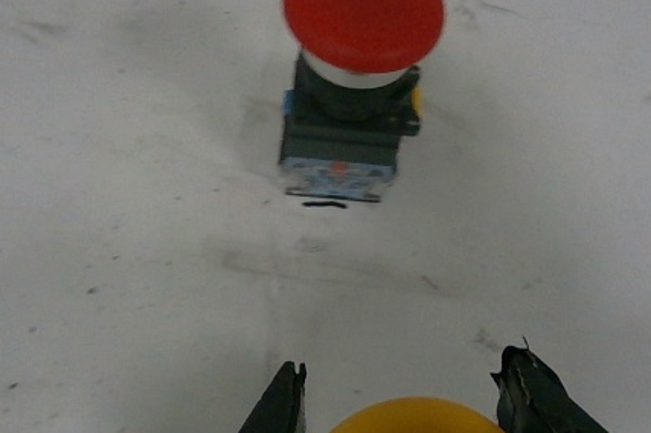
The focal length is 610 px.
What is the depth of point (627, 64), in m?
0.238
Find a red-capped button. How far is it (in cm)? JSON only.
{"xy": [363, 6], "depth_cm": 14.0}
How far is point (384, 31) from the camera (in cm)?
13.8
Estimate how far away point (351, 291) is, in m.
0.189
